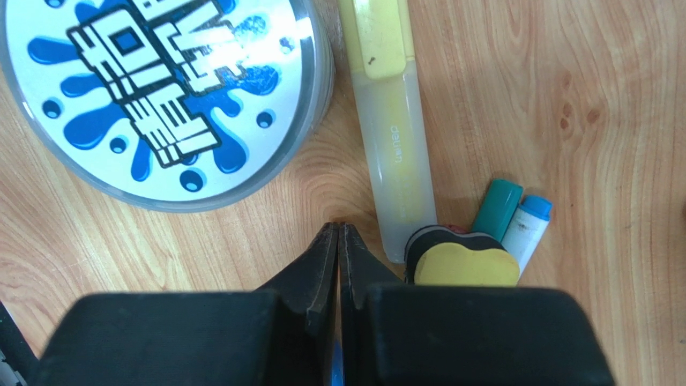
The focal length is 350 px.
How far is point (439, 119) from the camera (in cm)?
13.8
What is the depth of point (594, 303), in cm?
16.0
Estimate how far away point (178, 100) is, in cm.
7.0
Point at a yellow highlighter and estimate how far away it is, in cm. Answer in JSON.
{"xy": [375, 19], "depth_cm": 11.5}
